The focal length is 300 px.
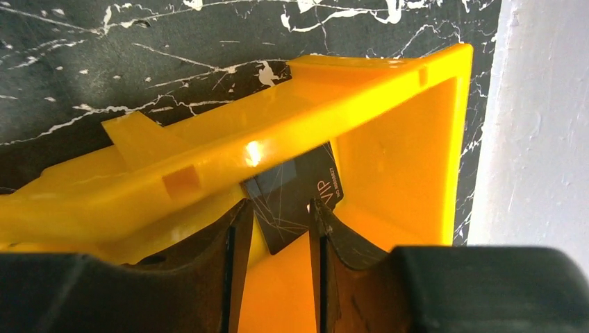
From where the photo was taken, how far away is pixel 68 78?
0.11m

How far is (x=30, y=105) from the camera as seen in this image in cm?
10.4

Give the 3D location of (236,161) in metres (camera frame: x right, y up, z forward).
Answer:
(-0.013, 0.002, 0.068)

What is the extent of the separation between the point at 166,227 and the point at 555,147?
406 mm

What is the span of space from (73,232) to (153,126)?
0.178ft

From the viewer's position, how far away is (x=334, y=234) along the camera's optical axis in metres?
0.09

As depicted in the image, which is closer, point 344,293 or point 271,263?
point 344,293

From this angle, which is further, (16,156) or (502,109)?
(502,109)

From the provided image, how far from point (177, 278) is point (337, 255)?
3.8 centimetres

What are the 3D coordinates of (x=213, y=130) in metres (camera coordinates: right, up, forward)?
(-0.030, 0.014, 0.110)

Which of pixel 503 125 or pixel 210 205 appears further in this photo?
pixel 503 125

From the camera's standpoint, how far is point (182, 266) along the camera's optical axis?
0.06 meters

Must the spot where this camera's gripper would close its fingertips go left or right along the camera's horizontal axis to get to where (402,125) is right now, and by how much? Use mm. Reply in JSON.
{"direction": "right", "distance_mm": 60}

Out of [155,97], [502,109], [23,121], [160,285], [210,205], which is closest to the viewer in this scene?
[160,285]

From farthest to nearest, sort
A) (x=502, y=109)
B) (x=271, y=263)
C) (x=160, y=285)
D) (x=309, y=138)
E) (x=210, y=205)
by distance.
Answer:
(x=502, y=109) → (x=271, y=263) → (x=210, y=205) → (x=309, y=138) → (x=160, y=285)

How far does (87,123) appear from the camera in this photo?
115mm

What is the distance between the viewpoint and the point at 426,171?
14.9cm

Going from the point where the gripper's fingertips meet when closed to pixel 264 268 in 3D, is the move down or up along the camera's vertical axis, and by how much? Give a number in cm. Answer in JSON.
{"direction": "down", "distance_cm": 4.2}

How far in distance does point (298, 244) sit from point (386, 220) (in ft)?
0.19

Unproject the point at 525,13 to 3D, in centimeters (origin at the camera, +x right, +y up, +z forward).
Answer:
(23.9, 16.2, 30.9)

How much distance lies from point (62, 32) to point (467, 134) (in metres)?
0.36

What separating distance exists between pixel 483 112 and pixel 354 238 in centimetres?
33.3

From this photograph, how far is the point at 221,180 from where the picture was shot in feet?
0.22

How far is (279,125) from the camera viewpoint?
73 millimetres

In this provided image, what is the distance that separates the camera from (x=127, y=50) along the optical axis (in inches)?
4.58

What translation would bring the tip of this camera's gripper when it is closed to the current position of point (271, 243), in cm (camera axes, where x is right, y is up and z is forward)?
(-0.6, -2.7, 3.4)

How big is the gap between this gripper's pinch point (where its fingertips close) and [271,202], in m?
0.03
